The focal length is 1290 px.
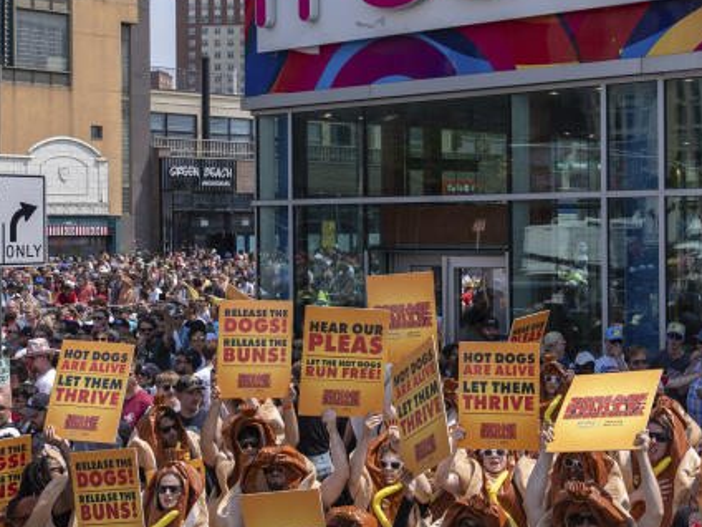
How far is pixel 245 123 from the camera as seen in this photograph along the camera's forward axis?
7276 cm

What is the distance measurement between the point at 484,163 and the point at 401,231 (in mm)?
1721

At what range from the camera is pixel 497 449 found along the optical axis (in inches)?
293

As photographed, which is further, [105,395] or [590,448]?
[105,395]

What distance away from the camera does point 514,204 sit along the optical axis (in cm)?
1571

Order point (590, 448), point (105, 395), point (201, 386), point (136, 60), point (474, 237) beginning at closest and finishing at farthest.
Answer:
point (590, 448)
point (105, 395)
point (201, 386)
point (474, 237)
point (136, 60)

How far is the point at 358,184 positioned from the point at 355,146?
0.51 m

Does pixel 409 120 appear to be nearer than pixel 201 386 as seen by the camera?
No

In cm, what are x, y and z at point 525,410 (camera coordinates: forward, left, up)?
(699, -95, -79)

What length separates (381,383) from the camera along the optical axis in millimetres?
8082

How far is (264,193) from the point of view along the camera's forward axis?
18603 mm

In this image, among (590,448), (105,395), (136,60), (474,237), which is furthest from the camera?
(136,60)

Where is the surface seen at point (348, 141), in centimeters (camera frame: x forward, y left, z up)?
(1745, 3, 165)

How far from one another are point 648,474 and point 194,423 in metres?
5.50

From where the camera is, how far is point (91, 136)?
59.6 m

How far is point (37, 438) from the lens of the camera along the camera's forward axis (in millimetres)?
9145

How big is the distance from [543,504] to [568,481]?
33cm

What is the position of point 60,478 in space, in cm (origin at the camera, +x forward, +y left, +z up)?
(790, 172, -127)

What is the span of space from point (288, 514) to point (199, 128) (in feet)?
208

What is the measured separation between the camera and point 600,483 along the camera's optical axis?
636cm

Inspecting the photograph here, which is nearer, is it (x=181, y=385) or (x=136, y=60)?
(x=181, y=385)

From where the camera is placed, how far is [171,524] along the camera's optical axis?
24.7 ft

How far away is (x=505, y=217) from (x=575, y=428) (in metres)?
9.94
